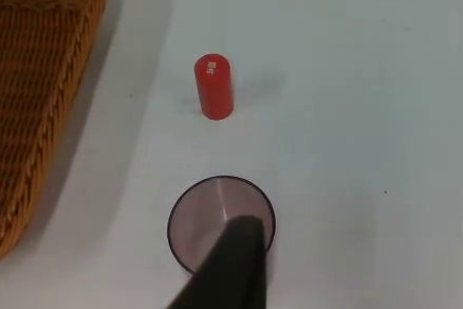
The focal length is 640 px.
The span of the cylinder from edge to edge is 1.2 inches.
